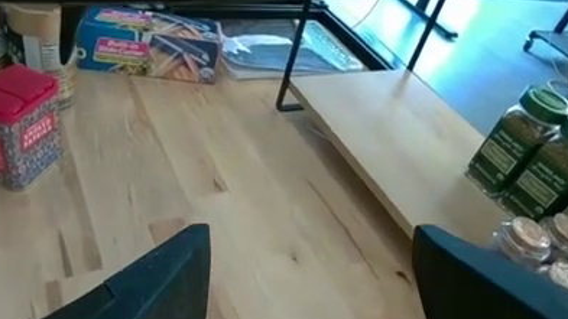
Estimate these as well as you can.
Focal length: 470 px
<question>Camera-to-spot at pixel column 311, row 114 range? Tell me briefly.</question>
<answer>It's roughly 52.4 centimetres from the lens.</answer>
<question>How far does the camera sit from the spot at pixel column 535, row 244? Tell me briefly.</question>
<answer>It's about 34.8 centimetres away.</answer>
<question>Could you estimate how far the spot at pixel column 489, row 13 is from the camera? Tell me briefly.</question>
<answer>I'd say 378.7 centimetres.</answer>
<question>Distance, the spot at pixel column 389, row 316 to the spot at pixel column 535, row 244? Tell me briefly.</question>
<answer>My estimate is 12.8 centimetres.</answer>
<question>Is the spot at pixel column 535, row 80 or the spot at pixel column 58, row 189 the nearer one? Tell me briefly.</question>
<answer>Looks like the spot at pixel column 58, row 189.</answer>
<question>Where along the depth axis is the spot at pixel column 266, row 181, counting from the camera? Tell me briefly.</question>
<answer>It's roughly 48.0 centimetres from the lens.</answer>
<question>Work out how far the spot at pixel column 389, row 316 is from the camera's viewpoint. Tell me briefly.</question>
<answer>Roughly 39.3 centimetres.</answer>
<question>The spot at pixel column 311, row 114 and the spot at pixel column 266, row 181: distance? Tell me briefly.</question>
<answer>I get 9.7 centimetres.</answer>
